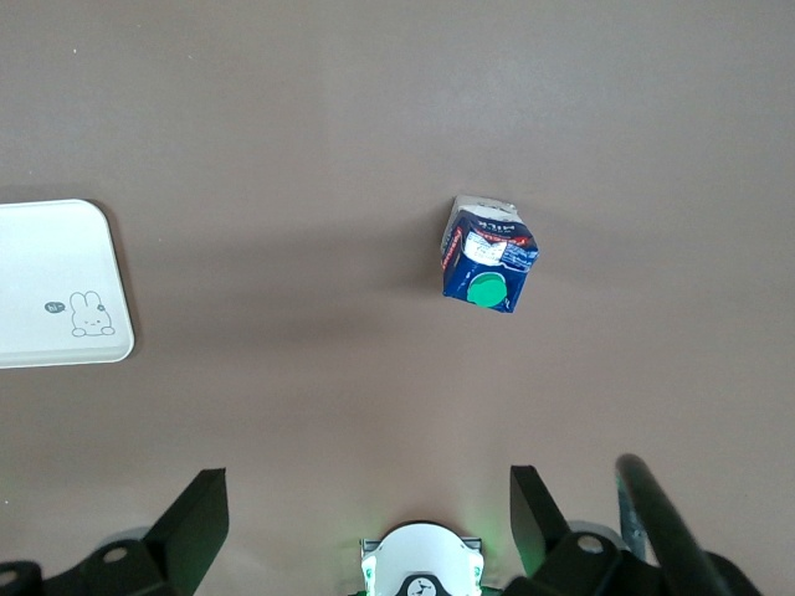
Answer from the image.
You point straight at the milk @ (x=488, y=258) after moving 8.8 centimeters to the right and 6.6 centimeters up.
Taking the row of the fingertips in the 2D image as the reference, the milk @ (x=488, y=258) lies above it.
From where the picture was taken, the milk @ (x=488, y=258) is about 40.9 centimeters away.
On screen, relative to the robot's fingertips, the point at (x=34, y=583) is lower.
